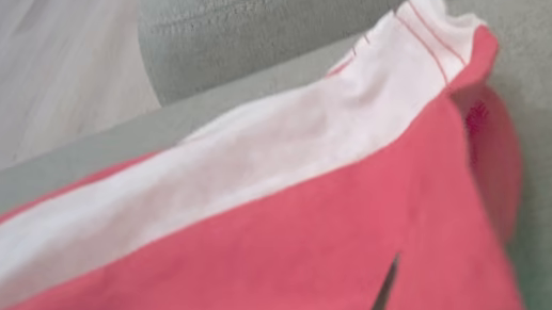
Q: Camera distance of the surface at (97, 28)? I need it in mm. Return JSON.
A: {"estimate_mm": 1401}
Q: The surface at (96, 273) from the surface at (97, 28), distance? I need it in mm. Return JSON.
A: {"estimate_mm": 1336}
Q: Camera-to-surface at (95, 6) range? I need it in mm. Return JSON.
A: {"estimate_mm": 1494}
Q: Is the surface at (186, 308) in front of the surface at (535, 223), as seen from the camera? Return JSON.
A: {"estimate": false}
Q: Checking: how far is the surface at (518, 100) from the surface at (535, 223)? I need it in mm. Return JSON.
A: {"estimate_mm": 40}
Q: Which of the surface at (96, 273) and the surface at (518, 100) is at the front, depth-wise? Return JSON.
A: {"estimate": "surface at (518, 100)"}
